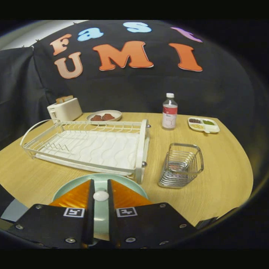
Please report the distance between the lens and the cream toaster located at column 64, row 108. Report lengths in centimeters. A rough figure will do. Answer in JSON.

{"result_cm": 57}

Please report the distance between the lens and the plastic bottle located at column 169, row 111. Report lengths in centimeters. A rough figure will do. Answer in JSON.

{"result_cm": 46}

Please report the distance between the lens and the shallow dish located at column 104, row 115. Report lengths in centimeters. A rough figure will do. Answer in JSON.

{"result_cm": 67}

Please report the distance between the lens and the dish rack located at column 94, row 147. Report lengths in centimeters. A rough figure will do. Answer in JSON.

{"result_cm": 41}

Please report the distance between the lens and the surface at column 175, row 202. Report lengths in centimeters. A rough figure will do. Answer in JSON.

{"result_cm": 24}

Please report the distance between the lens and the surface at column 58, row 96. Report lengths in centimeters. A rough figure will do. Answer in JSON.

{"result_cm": 81}

